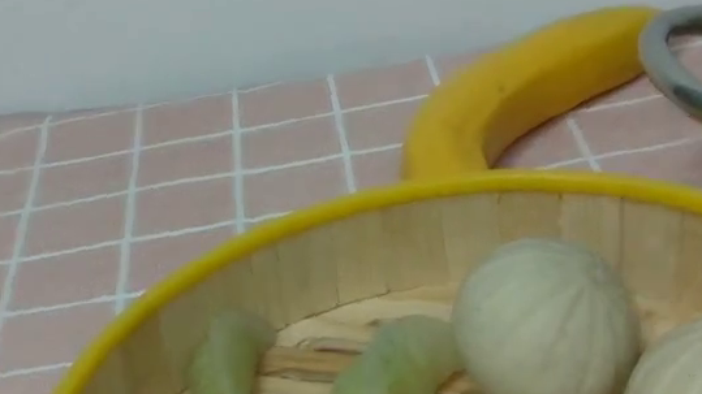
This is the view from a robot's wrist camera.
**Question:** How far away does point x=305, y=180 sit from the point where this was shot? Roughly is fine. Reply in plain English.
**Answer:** About 49 cm.

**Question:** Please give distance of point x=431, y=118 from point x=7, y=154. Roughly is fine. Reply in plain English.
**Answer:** roughly 21 cm

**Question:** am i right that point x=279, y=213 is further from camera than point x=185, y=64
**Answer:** No

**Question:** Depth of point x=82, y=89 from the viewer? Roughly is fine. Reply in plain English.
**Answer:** Estimated at 57 cm.

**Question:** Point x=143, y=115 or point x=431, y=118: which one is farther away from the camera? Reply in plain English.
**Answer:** My answer is point x=143, y=115.

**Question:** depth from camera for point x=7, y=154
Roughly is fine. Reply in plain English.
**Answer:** Approximately 54 cm.

